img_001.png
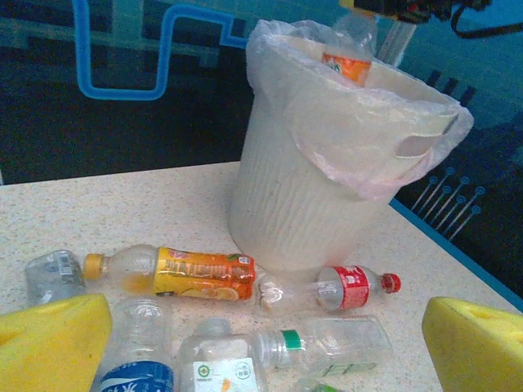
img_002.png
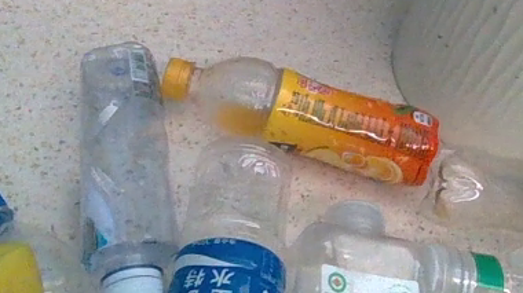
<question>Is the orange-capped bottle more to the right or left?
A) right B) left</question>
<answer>A</answer>
